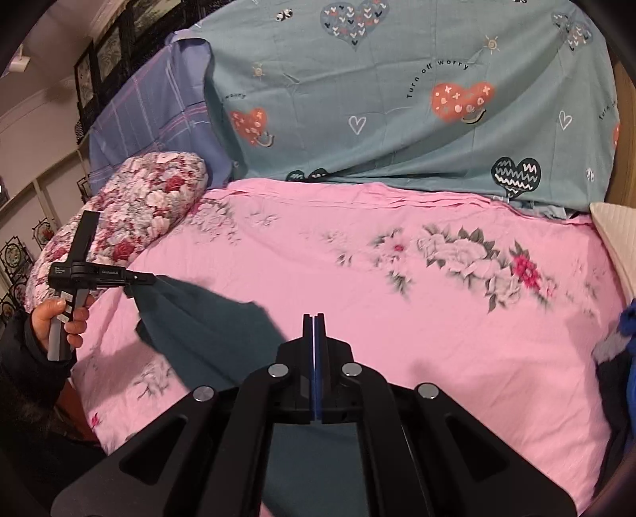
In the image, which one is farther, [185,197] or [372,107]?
[185,197]

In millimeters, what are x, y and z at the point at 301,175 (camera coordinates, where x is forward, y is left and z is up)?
(674, 38, 242)

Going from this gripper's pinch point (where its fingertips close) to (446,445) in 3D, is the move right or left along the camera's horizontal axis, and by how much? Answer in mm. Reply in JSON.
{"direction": "right", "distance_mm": 32}

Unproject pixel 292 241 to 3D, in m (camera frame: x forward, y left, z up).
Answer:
(0.494, 0.046, 0.036)

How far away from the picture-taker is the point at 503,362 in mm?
220

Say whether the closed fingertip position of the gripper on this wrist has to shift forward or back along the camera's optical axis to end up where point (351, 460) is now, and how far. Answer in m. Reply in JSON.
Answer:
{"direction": "forward", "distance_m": 0.041}

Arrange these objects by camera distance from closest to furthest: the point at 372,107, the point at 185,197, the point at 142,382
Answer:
the point at 142,382 < the point at 372,107 < the point at 185,197

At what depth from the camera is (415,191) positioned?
525 mm

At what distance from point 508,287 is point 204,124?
91.3 centimetres

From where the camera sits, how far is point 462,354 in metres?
0.25

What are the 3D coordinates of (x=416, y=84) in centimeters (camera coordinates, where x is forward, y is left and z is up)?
(41.5, -22.9, 39.5)

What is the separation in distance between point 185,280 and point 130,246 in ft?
0.92

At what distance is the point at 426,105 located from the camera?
43.3 centimetres

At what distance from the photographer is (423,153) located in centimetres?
50.7

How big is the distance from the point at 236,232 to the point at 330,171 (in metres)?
0.29

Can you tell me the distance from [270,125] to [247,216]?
28.4 centimetres

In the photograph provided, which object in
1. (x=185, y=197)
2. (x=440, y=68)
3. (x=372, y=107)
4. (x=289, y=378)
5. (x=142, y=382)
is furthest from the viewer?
(x=185, y=197)

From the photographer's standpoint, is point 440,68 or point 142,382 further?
point 440,68

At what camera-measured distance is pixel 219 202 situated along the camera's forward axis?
73.2 centimetres

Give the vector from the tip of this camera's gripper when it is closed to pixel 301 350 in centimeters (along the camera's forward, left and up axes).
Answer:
(-3.6, 0.7, 0.0)

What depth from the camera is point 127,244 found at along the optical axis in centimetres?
54.5

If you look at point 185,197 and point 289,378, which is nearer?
point 289,378

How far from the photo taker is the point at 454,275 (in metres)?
0.34

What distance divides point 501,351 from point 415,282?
0.17 meters

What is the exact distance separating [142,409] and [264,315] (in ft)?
0.79

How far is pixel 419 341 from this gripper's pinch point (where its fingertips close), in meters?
0.21

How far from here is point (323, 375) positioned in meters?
0.08
